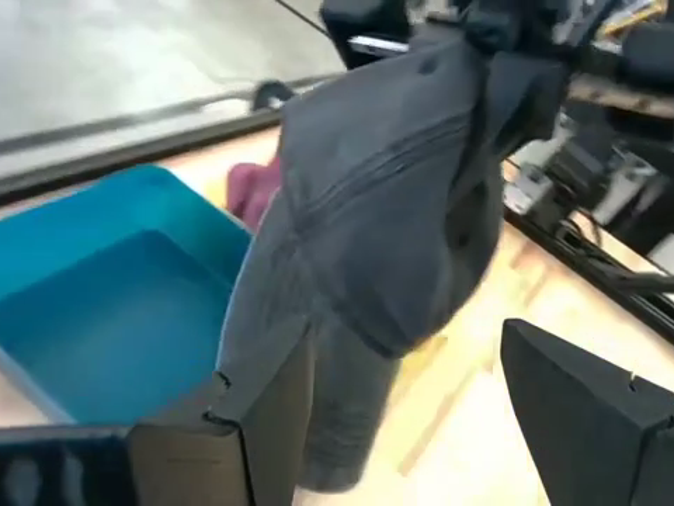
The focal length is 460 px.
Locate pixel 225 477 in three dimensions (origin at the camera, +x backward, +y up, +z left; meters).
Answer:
(-0.056, -0.027, 0.013)

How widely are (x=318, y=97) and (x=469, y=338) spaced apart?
34.9 centimetres

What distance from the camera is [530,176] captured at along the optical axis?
67.5cm

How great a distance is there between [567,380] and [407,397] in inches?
13.99

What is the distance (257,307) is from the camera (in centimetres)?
21.6

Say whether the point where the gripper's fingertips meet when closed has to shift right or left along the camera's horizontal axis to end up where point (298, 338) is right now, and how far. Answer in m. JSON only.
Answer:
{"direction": "left", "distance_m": 0.026}

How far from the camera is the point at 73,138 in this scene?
1.895m

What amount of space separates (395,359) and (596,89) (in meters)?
0.153

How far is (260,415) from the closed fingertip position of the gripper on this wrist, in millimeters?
51

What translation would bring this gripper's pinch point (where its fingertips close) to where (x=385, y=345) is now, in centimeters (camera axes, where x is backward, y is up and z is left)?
(-9.6, -2.1, -0.3)

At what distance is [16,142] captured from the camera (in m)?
1.796

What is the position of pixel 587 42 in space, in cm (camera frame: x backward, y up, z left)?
(-19.3, 9.3, -11.1)

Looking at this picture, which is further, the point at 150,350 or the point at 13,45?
the point at 13,45

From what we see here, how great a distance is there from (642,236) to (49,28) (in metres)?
2.718

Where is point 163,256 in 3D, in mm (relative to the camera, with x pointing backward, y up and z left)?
(-438, -3, 161)

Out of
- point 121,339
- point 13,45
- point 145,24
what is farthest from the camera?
point 145,24

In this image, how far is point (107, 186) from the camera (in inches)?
16.30

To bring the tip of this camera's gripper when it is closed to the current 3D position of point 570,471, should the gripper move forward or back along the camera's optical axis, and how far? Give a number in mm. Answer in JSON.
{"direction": "back", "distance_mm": 35}

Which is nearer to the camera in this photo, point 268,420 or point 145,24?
point 268,420

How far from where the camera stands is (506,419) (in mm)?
425

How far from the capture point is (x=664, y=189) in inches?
32.34

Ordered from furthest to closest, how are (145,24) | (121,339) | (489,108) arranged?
1. (145,24)
2. (121,339)
3. (489,108)

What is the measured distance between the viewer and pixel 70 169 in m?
0.459

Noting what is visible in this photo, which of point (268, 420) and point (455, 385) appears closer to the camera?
point (268, 420)

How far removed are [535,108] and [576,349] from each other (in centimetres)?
15.4

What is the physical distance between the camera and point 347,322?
7.94 inches
